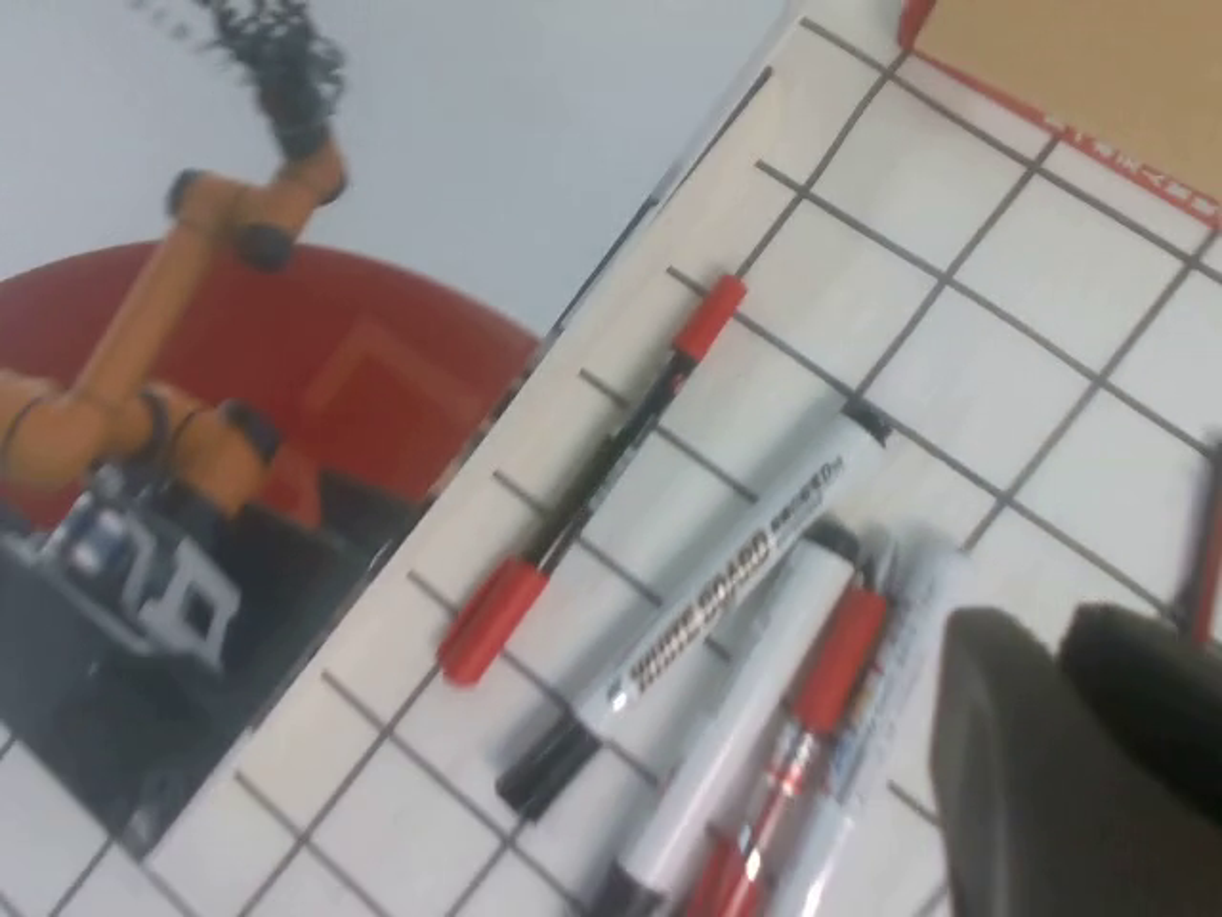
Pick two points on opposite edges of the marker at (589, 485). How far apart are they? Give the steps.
Physical size ~ 14.2 cm
Opposite edges: (445, 678), (742, 282)
Apparent size = sqrt((742 - 445)**2 + (678 - 282)**2) = 495 px
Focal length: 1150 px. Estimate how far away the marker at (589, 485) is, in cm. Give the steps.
Depth = focal length * physical size / apparent size = 1150 * 14.2 / 495 = 33.0 cm
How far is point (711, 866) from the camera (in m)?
0.308
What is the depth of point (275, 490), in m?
0.320
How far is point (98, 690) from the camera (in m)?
0.322
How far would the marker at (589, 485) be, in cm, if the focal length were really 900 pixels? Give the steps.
Depth = focal length * physical size / apparent size = 900 * 14.2 / 495 = 25.8 cm
